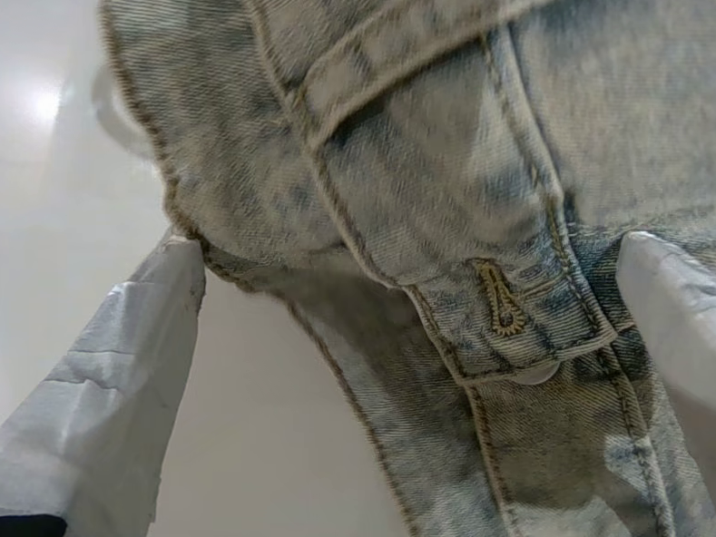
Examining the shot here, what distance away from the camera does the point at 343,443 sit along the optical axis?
20.1 centimetres

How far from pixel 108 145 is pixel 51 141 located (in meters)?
0.022

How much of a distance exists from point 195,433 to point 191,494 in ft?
0.076

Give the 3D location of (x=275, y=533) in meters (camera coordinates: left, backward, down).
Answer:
(0.029, -0.208, 0.095)

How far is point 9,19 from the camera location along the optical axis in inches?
8.32

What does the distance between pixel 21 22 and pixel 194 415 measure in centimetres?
15.2

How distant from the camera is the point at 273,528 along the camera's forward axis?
208 millimetres

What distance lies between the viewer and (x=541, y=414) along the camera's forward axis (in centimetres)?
15.0

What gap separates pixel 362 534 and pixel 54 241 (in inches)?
5.96

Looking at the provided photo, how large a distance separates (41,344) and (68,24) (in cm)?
11.4

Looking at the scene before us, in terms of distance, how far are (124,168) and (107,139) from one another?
0.039ft

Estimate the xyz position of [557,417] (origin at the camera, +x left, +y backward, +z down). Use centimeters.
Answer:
(-5.1, -15.0, 3.8)

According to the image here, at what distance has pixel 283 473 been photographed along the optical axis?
0.206 metres

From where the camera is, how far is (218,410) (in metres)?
0.208

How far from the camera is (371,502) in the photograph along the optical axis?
20.1cm

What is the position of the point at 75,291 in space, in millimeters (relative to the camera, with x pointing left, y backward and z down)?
(102, -214, 8)

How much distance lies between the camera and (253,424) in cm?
20.6

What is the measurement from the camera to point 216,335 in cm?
20.5
